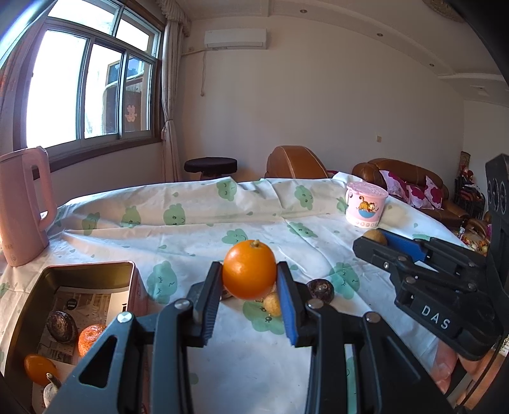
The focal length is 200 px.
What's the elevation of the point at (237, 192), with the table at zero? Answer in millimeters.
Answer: 45
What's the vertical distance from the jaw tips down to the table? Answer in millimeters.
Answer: 83
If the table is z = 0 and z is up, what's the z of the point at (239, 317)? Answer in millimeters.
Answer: 0
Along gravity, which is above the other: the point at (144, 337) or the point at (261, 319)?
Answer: point at (144, 337)
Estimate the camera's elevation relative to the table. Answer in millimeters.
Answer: 171
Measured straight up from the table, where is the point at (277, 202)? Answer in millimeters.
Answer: 27
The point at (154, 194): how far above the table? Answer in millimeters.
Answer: 52
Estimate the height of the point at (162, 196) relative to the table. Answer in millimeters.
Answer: 48
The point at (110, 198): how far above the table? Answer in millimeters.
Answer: 56
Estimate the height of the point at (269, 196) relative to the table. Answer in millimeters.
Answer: 37
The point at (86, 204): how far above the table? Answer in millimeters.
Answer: 53
